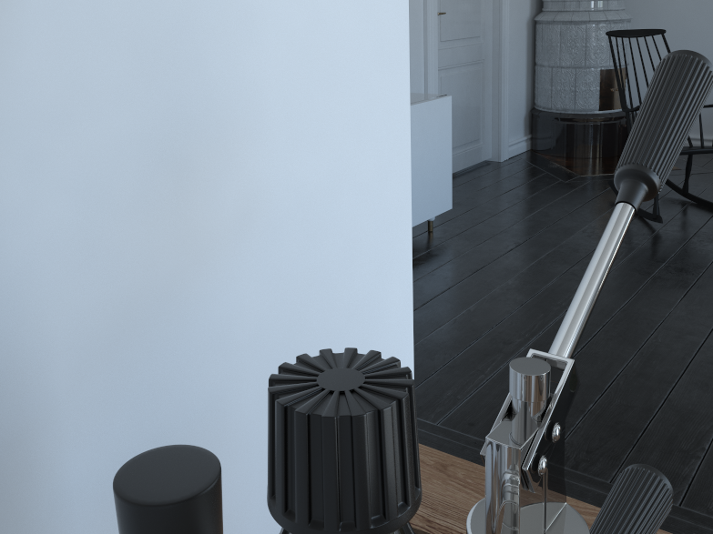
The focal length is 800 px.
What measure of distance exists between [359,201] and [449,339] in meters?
2.47

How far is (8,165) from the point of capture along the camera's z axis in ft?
1.24

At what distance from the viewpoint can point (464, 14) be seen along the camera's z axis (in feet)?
17.4

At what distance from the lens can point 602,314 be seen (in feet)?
10.6

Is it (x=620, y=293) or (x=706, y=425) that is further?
(x=620, y=293)

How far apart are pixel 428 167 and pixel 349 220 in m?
3.47

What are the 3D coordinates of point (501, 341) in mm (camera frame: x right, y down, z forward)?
(533, 270, 3020)

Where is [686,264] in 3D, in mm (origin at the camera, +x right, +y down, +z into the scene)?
(1524, -15, 3745)

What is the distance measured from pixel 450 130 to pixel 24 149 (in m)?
3.88

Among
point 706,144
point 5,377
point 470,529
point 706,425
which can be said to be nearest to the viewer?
point 470,529

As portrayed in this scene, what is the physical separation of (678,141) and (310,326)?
328 mm

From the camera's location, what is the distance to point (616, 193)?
4818 mm

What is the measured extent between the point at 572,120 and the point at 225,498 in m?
5.74

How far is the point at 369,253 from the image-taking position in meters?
0.64

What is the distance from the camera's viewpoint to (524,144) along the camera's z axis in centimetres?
624

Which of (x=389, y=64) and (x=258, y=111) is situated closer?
(x=258, y=111)

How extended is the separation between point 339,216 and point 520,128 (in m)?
5.81

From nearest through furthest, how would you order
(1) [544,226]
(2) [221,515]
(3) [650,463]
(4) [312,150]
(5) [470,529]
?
(2) [221,515]
(5) [470,529]
(4) [312,150]
(3) [650,463]
(1) [544,226]

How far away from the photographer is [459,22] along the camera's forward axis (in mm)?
5247

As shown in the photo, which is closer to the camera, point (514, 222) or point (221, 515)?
point (221, 515)

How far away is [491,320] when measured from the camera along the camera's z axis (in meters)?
3.20

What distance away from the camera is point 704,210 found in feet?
15.0

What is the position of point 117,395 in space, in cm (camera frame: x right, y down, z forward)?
(-13, 7, 46)
